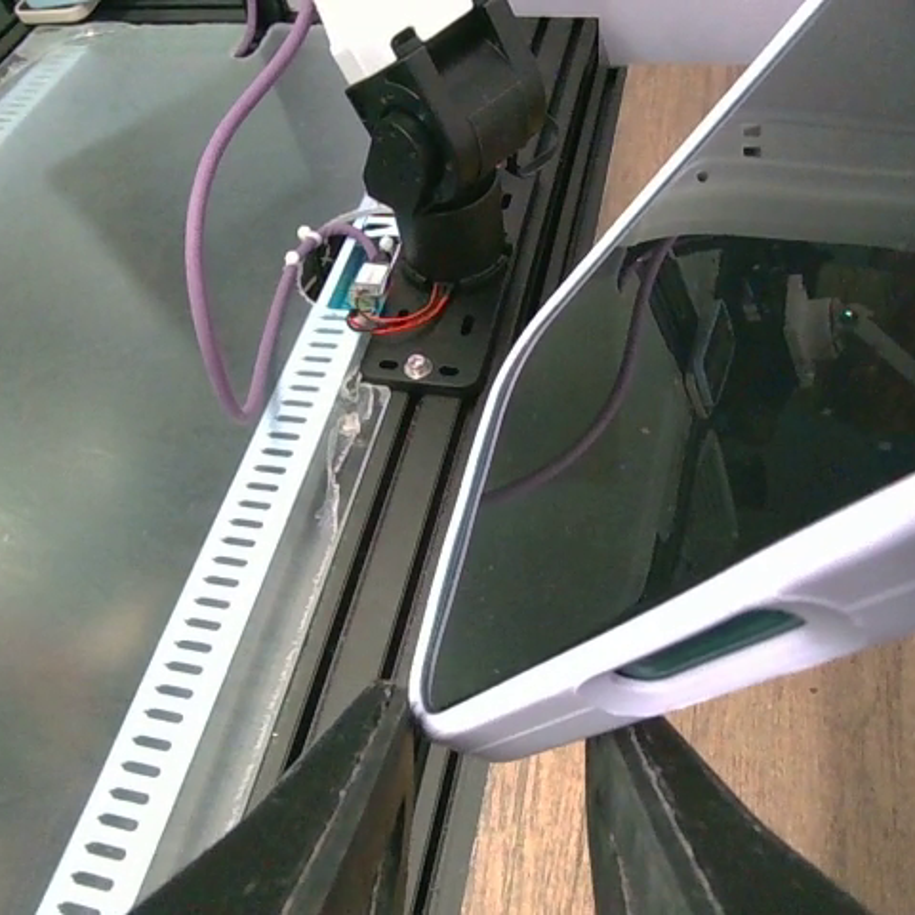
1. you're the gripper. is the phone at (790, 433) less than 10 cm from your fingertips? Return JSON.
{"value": true}
